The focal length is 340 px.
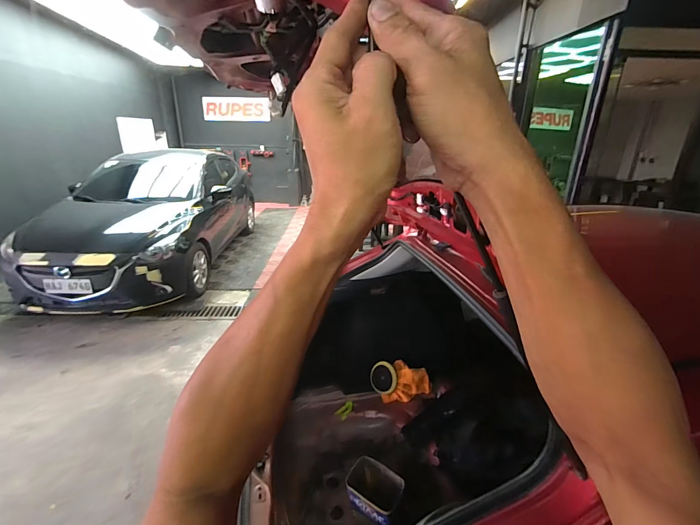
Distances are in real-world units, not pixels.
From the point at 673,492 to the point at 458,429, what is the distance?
4.577 feet

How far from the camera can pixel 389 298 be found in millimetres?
1782

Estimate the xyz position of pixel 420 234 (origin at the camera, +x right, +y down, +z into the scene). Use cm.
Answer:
(28.4, -11.5, 138.1)

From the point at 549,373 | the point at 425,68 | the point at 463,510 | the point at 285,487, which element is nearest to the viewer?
the point at 425,68

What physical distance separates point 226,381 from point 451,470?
1.325m

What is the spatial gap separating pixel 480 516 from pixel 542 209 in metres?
0.606

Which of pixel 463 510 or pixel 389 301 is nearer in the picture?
pixel 463 510

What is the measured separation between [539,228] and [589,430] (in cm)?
15.8

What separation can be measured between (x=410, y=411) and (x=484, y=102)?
1615 millimetres

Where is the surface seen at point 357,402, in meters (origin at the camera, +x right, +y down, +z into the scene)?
(0.037, 0.680, 1.664)

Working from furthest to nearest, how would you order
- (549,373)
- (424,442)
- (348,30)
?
(424,442)
(549,373)
(348,30)

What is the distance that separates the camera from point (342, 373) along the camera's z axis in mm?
1942

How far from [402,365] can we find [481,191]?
1546 mm

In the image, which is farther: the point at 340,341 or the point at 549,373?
the point at 340,341

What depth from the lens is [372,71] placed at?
0.654ft

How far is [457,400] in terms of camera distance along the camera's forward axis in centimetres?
152.6

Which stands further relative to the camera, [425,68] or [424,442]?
[424,442]

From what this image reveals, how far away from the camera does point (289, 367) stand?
260mm

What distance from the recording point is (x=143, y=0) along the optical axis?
0.458 m

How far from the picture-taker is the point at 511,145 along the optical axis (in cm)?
21.1

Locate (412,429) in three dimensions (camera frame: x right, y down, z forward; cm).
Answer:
(28.2, 75.5, 154.9)

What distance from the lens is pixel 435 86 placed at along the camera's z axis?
8.01 inches

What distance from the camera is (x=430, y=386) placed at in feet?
5.453
